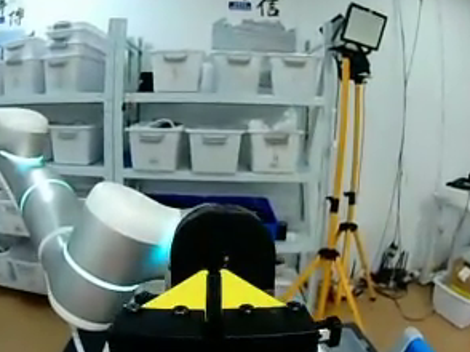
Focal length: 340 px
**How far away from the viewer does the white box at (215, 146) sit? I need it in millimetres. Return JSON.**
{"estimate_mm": 1726}

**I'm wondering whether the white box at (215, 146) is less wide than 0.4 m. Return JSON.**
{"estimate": true}

